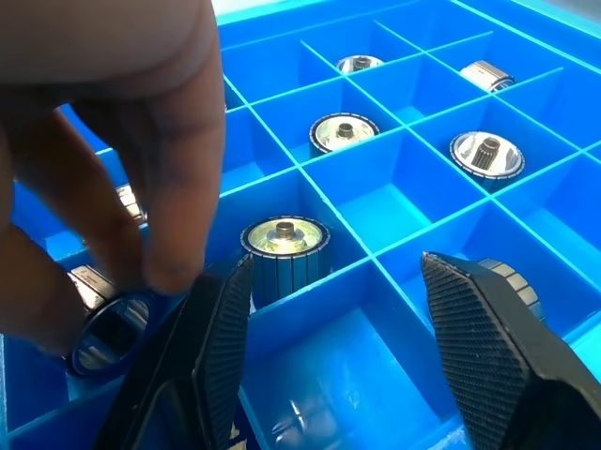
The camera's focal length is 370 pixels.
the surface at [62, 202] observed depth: 4.3 in
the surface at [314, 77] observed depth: 8.9 in
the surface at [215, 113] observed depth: 3.3 in
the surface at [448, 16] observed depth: 9.7 in
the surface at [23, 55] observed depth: 2.0 in
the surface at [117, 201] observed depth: 4.7 in
